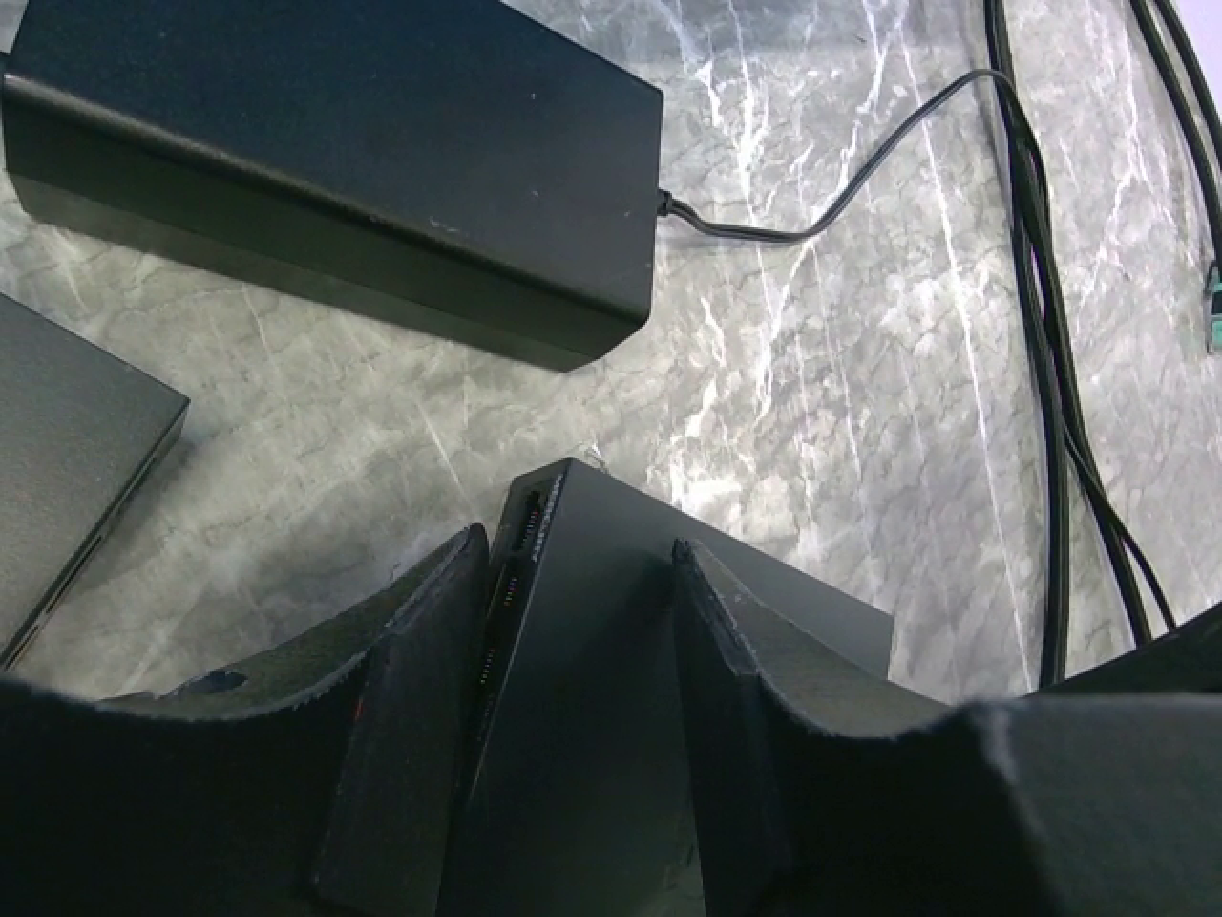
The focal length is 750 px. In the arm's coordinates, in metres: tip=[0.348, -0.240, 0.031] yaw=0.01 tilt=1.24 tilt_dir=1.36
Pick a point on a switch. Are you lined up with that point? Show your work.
Switch: pixel (592, 650)
Where the gripper would land if it went straight down: (578, 552)
Offset right in the image ≈ 0.001 m
Offset up in the image ≈ -0.020 m
Image right, in the arm's axes = (cos(yaw), sin(yaw)) = (cos(0.01), sin(0.01)) = (1.000, 0.010)
Image up, in the arm's axes = (-sin(yaw), cos(yaw)) = (-0.010, 1.000)
Move = offset right × image right + offset up × image up = 0.001 × (1.000, 0.010) + (-0.020) × (-0.010, 1.000) = (0.001, -0.020) m
Goal = tip + move = (0.348, -0.240) + (0.001, -0.020) = (0.349, -0.260) m
Length of the move = √(0.001² + (-0.020)²) = 0.02002 m
Lined up (within 0.02 m)? 0.02002 ≥ 0.02, so no
